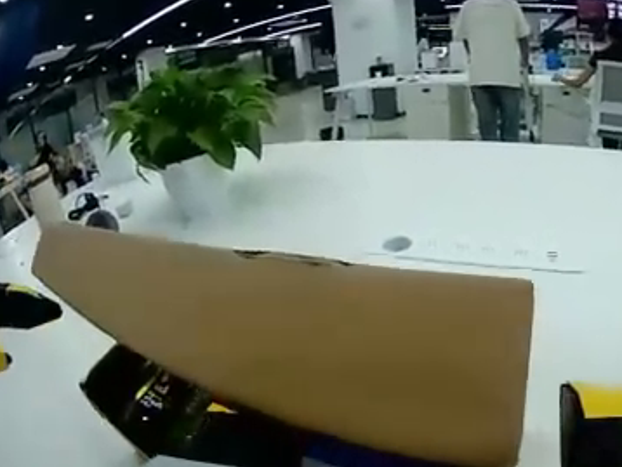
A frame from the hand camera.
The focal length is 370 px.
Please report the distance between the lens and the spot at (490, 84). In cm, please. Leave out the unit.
221.7

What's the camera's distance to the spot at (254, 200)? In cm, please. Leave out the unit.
78.3

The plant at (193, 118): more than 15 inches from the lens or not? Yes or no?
Yes

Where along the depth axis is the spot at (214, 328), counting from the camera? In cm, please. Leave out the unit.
9.5

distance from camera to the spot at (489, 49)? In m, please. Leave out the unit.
2.093

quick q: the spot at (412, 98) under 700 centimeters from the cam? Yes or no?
Yes

